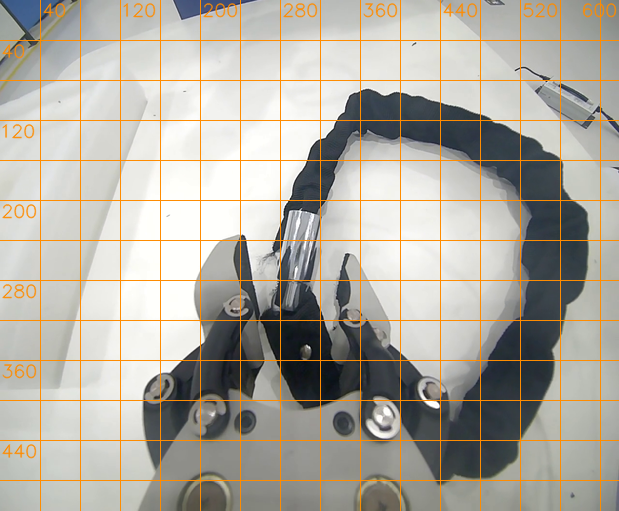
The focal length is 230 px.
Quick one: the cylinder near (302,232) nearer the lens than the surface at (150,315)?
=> yes
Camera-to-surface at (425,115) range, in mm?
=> 160 mm
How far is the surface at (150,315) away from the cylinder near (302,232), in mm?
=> 116 mm
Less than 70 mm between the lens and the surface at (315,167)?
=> no
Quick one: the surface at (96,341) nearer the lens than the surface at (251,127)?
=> yes
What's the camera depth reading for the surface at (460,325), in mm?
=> 121 mm
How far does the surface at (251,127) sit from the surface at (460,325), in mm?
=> 224 mm
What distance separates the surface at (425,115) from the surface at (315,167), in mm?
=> 89 mm
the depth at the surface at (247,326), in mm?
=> 81 mm
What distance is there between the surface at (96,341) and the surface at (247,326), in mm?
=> 136 mm
